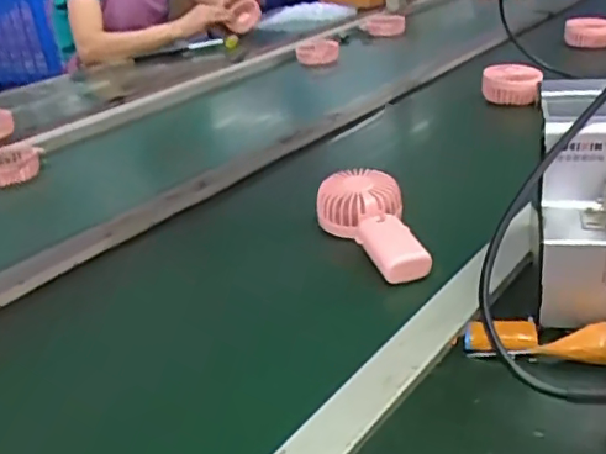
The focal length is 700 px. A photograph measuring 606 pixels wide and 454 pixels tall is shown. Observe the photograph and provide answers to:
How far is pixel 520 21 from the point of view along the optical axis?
5.391ft

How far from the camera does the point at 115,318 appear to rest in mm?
779

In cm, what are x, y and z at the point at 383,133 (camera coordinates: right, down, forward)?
(14.3, -16.7, 124.7)

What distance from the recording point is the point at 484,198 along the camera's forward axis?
53.32 inches

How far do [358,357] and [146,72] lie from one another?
0.93m

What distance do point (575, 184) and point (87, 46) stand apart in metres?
1.35

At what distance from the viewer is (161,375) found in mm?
800

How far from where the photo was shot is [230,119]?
5.162ft

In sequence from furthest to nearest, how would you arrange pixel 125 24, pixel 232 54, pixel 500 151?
pixel 125 24, pixel 232 54, pixel 500 151

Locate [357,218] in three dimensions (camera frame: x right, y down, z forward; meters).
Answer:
(0.053, -0.008, 0.687)

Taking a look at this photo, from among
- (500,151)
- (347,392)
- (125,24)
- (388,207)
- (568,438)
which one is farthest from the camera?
(125,24)

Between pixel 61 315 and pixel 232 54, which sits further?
pixel 232 54

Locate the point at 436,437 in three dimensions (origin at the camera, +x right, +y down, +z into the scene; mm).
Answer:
(85, 135, 445)

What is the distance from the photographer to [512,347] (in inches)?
19.74

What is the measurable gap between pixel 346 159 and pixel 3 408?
800 millimetres

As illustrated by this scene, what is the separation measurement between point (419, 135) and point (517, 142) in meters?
0.17

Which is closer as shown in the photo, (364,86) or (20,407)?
(20,407)

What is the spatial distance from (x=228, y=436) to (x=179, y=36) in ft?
3.14

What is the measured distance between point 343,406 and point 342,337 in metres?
0.37

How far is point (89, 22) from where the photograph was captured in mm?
1583

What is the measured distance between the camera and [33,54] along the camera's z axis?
2.72m

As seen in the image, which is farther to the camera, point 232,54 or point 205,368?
point 232,54

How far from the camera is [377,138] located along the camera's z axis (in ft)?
4.14
